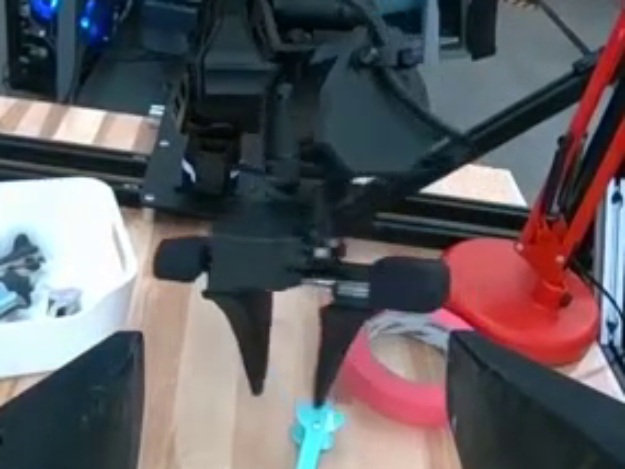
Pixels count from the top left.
Let me know how far beyond the spot at x=112, y=382 the spot at x=264, y=224 sits along the viewing direction. Answer in a sentence. The spot at x=264, y=224 sits 33.4 cm further back.
How far is the spot at x=123, y=292 from me, looking through this camera? Tell me briefly. 48.3 cm.
Which is at a greater distance from the camera, the spot at x=38, y=40 or the spot at x=518, y=367? Answer in a sentence. The farther one is the spot at x=38, y=40.
Which one is less deep in the scene, the spot at x=481, y=95 or the spot at x=86, y=193? Answer in a sentence. I'd say the spot at x=86, y=193.
Calculate the distance from the spot at x=38, y=40 to the spot at x=112, y=382. Tell me briefly. Roughly 257.0 cm in a straight line.
If you stretched a string from the spot at x=518, y=367 straight to the spot at x=123, y=292, how long would it be? Tell me briefly. Somewhere around 42.0 cm.
